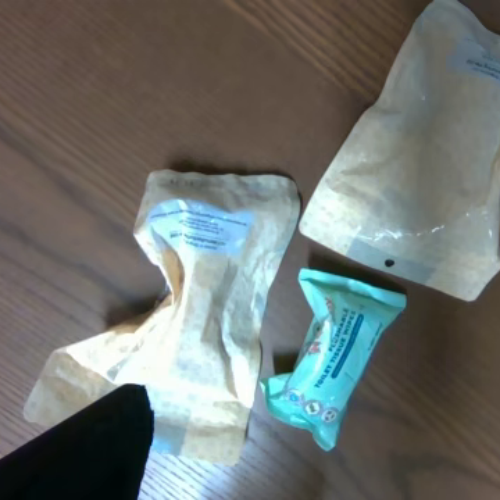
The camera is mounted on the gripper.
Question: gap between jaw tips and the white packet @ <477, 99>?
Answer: 291 mm

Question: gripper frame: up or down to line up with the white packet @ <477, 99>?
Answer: up

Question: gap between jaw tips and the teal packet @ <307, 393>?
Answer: 238 mm

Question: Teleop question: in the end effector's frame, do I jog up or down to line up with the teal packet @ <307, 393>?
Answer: down

